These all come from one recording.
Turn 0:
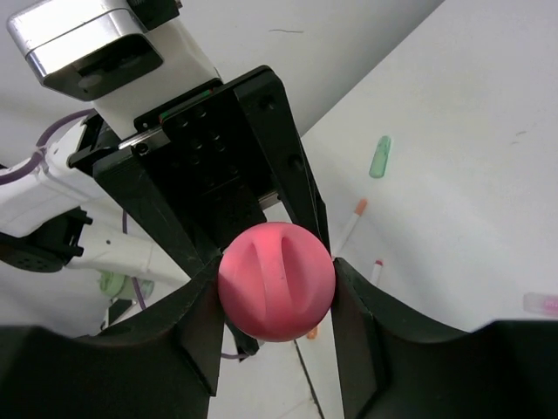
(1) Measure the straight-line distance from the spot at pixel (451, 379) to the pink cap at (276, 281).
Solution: roughly 0.071 metres
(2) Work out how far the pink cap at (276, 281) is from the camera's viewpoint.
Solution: roughly 0.115 metres
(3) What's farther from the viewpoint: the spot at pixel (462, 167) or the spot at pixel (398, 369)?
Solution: the spot at pixel (462, 167)
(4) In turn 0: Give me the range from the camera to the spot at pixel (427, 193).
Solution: roughly 0.552 metres
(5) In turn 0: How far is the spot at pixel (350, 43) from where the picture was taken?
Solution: roughly 0.787 metres
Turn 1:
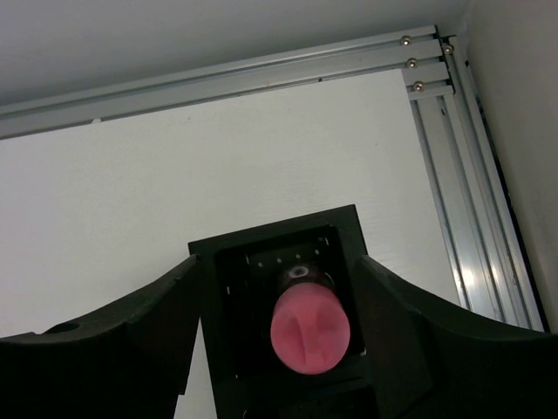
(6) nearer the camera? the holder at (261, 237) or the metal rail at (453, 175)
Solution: the holder
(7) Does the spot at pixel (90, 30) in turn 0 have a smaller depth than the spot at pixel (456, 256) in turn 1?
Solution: yep
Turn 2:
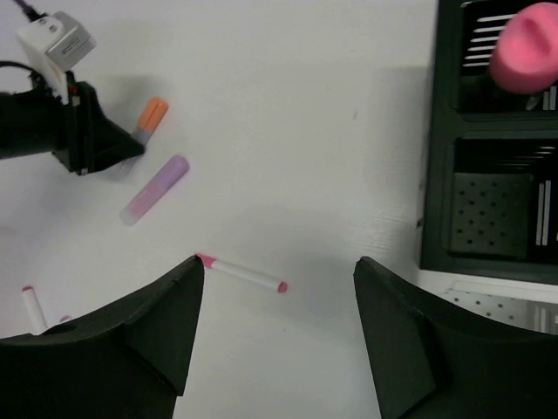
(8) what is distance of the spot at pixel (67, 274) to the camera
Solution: roughly 0.483 metres
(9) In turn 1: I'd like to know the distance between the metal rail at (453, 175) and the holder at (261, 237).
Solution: roughly 0.247 metres
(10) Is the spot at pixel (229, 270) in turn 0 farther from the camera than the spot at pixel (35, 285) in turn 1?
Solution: nope
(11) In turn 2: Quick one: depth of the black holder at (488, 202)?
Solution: roughly 0.300 metres
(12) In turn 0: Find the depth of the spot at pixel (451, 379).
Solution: roughly 0.048 metres
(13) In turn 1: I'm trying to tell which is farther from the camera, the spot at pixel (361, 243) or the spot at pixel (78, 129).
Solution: the spot at pixel (78, 129)
